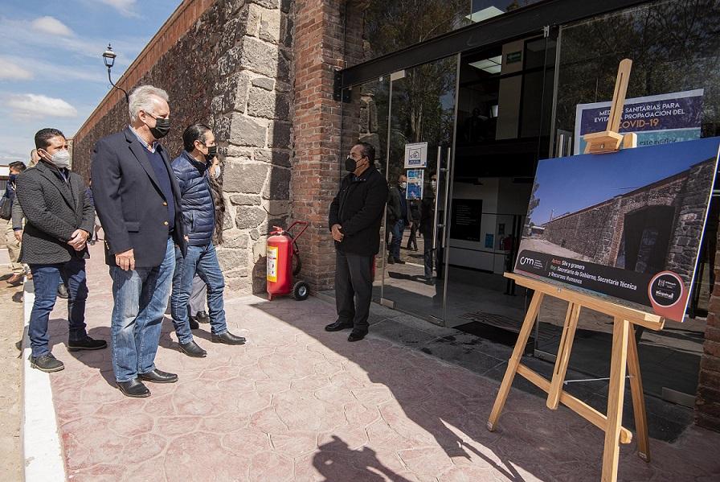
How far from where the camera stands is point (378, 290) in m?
6.11

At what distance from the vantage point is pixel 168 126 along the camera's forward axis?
3133 millimetres

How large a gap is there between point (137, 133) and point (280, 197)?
3.36 m

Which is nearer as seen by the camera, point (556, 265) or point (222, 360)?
point (556, 265)

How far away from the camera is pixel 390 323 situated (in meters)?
5.05

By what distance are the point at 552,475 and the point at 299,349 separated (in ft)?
7.96

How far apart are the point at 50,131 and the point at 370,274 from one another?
316cm

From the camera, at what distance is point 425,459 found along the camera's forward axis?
247 centimetres

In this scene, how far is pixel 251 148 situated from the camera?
602 centimetres

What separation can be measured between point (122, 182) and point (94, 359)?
72.3 inches

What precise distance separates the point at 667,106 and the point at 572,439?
248 cm

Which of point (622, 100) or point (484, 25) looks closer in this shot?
point (622, 100)

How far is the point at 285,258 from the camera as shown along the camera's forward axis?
5750 mm

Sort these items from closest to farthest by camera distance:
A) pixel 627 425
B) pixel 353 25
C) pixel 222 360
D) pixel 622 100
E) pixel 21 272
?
pixel 622 100, pixel 627 425, pixel 222 360, pixel 353 25, pixel 21 272

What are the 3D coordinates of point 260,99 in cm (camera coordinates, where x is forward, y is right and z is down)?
(602, -140, -200)

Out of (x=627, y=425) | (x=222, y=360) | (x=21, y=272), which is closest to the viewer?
(x=627, y=425)

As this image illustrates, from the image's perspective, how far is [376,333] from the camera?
4.68 metres

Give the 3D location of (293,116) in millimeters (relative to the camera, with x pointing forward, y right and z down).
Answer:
(6387, -995, -1869)

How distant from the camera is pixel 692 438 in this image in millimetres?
2738

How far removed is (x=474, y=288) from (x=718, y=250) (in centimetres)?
473

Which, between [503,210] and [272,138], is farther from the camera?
[503,210]

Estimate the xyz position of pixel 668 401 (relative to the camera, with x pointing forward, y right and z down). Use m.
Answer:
(3.21, 2.33, 1.21)

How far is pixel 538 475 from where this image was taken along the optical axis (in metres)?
2.35
